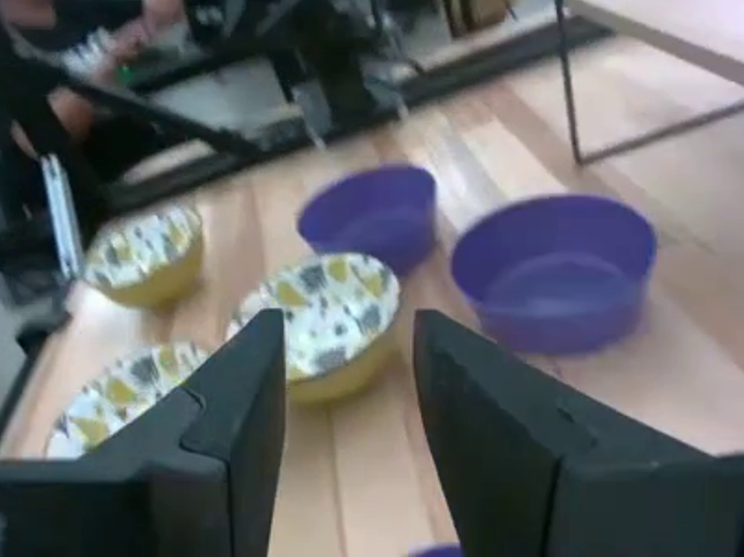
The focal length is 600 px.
### Please report the distance between the fingertips and the top patterned bowl @ (147, 286). I need it in centimetres. Digits only.
43.9

### Checking alignment with the blue bowl @ (551, 262): does the arm go left or right?
right

### How far must I push the gripper forward so the fingertips line up with the blue bowl @ (551, 262) in centimetres? Digits only.
29.3

